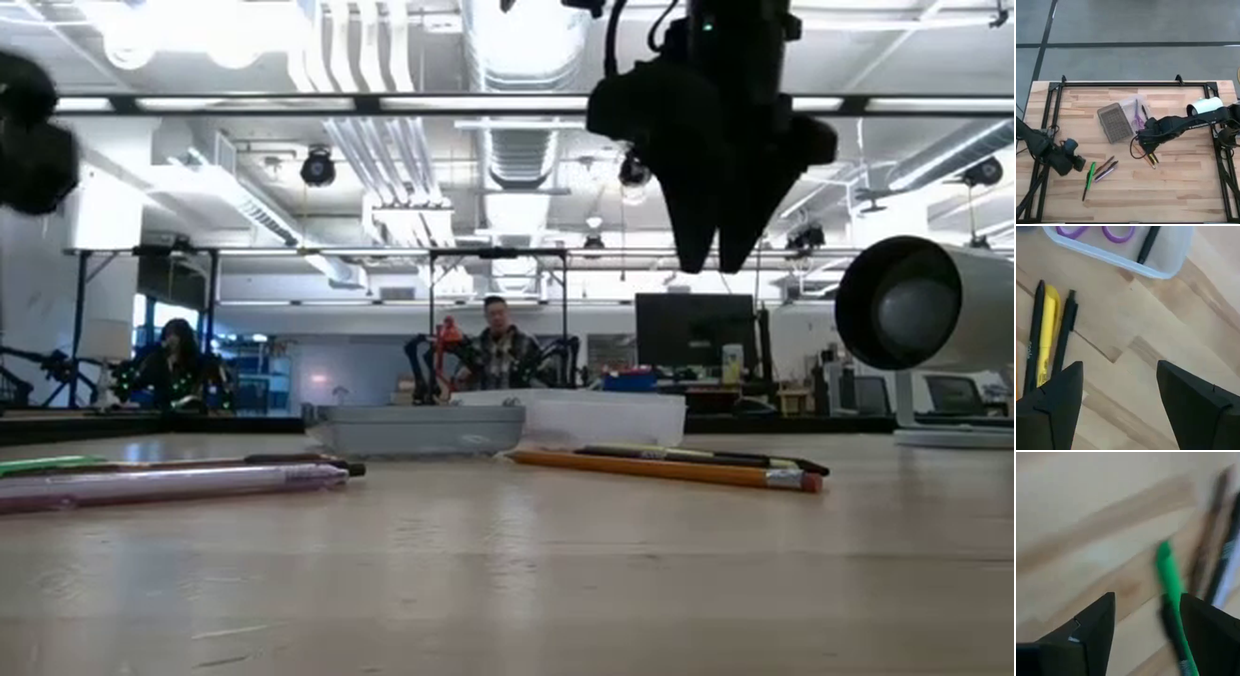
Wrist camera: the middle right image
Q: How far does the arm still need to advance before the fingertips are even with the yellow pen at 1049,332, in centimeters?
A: Around 10.0 centimeters to go.
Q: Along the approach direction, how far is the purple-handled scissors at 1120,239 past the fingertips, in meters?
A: I'd say 0.130 meters.
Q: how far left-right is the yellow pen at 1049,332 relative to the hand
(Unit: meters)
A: 0.068 meters to the left, roughly.
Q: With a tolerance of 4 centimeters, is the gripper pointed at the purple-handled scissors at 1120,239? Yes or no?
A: no
